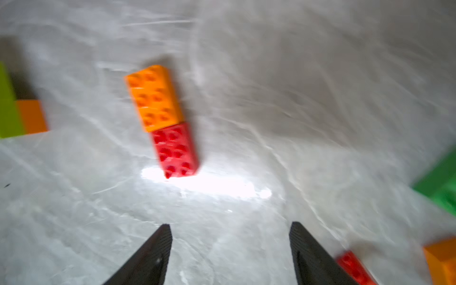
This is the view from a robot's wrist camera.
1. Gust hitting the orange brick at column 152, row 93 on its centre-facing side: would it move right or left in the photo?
left
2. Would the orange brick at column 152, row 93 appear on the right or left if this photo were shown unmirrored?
left
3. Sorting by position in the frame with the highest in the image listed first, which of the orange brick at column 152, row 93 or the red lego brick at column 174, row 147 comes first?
the orange brick
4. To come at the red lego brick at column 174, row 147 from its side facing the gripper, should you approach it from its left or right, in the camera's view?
right
